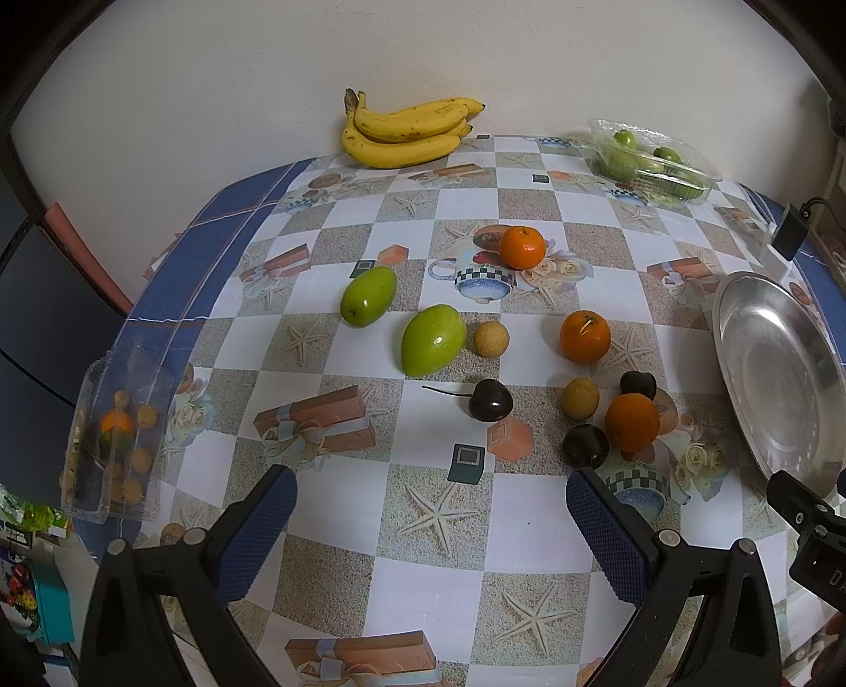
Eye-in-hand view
Q: Which way, right or left, would the orange located at (x=633, y=420) travel in the picture if someone kicked it straight away from the green mango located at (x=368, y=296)?
a: right
b: left
A: a
Q: For someone standing behind the camera and facing the same way, is the green mango to their right or left of the orange located at (x=633, y=420)?
a: left
b: right
A: a
Q: Treating the image as a 2D array with row 0 at the bottom, is the orange located at (x=633, y=420) in a lower-numbered row than the green mango?
a: yes
b: no
A: a
Q: Scrolling through this picture from its lower end, which of the green mango or the orange located at (x=633, y=420) do you come across first?
a: the orange
b: the green mango
A: a
Q: Someone ordered these by distance from the lens, farthest first: the green mango, then the orange located at (x=633, y=420). Is that wrong or correct?
a: wrong
b: correct
A: b
Q: If the two were slid sideways, each keeping its distance from the camera, until they overlapped in the picture, which of the green mango or the orange located at (x=633, y=420) would be partly hidden?
a: the green mango
b: the orange
A: a
